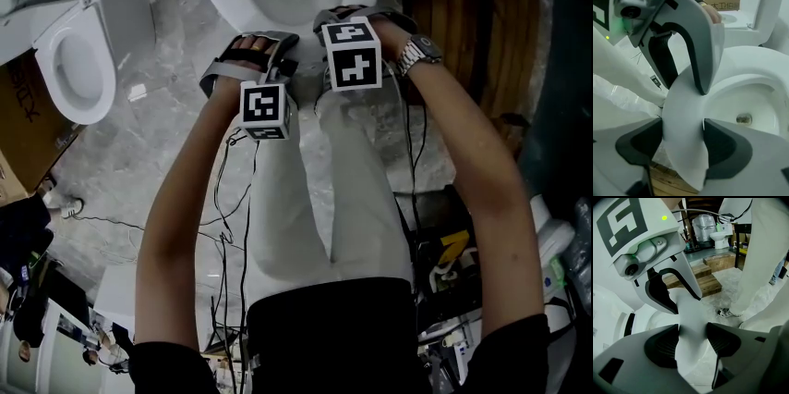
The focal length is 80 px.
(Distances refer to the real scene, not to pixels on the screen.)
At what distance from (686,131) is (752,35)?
70.7cm

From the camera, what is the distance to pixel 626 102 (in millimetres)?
872

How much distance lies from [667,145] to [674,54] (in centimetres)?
103.9

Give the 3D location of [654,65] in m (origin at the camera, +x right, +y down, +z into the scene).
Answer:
(-0.052, -0.045, 0.101)

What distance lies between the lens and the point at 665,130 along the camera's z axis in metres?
0.091

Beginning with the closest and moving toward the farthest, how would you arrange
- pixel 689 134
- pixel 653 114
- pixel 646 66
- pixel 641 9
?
1. pixel 641 9
2. pixel 689 134
3. pixel 653 114
4. pixel 646 66

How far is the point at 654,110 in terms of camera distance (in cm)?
76.8

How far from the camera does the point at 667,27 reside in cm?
5.2

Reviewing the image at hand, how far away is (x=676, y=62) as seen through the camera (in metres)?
0.871

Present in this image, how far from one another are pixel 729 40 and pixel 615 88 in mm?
1602

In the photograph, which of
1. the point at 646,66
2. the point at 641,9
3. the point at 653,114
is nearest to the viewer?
the point at 641,9

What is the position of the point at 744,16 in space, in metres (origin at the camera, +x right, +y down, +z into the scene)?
(0.456, -0.608, 0.386)

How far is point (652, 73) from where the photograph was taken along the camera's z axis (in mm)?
903

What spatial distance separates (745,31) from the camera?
0.378 m

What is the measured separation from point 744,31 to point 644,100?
1.102 m

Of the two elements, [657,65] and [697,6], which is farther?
[657,65]

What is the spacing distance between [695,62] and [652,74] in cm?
99.5

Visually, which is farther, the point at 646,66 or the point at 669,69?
the point at 646,66

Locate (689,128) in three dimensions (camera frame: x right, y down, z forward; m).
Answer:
(-0.001, 0.033, 0.091)

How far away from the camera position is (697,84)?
3.51 inches

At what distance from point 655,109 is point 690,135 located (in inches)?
30.38

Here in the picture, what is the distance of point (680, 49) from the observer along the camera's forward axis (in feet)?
3.041
